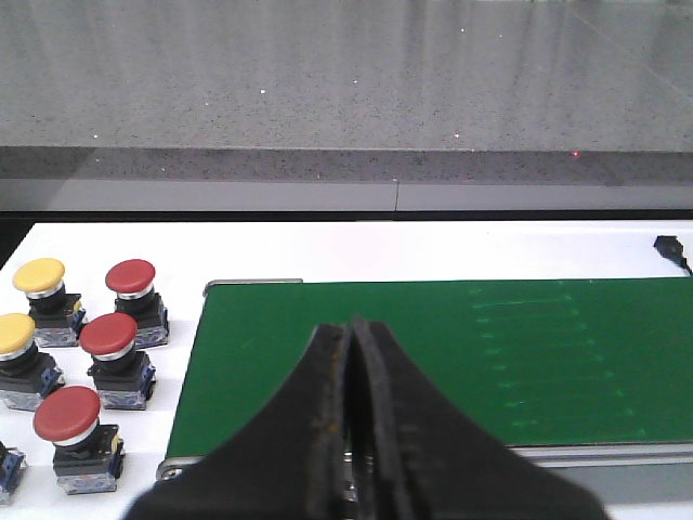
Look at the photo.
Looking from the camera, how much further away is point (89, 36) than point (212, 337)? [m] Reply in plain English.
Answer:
Point (89, 36) is farther by 0.448 metres.
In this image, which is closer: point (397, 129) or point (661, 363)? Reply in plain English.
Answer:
Going with point (661, 363).
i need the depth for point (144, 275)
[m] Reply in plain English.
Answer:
0.433 metres from the camera.
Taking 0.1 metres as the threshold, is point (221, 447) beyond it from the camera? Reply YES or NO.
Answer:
NO
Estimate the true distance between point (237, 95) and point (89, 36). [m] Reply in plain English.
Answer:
0.339 metres
